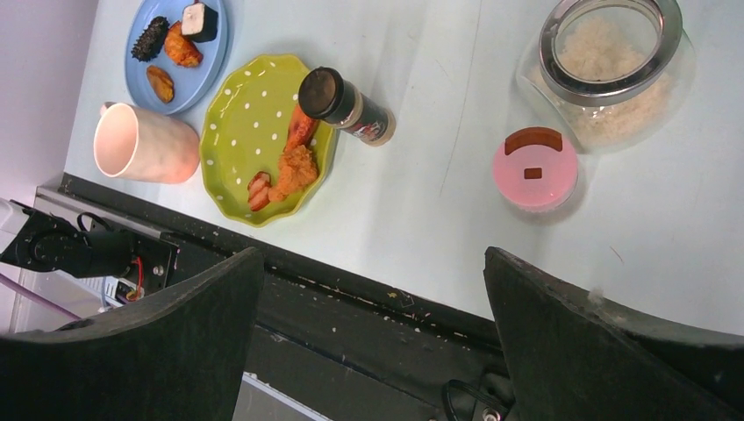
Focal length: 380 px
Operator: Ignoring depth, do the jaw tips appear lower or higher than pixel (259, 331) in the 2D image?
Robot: higher
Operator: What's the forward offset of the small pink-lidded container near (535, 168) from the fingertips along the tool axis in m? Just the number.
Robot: 0.075
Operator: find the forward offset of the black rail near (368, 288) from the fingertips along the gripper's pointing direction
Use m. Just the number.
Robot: 0.100
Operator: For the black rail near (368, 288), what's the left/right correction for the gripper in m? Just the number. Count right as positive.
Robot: -0.006
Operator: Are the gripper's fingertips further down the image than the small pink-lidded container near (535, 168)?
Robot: yes
